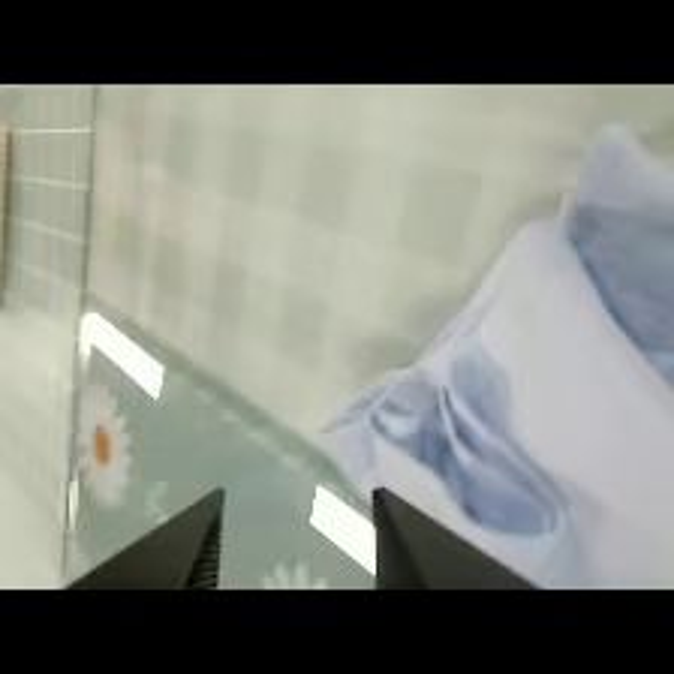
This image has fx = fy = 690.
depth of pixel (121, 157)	58.6 centimeters.
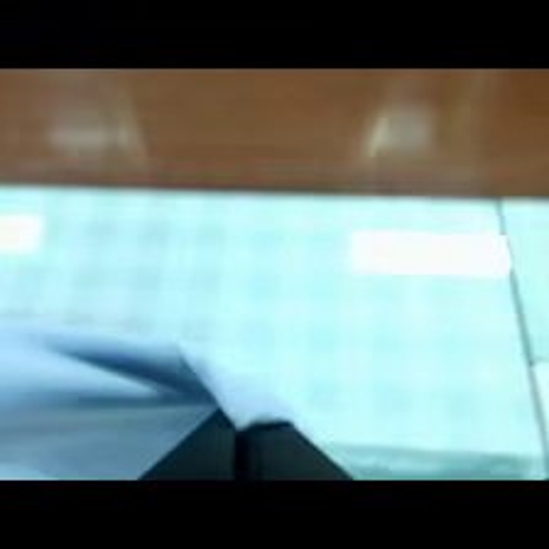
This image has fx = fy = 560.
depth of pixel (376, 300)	72.0 centimeters.
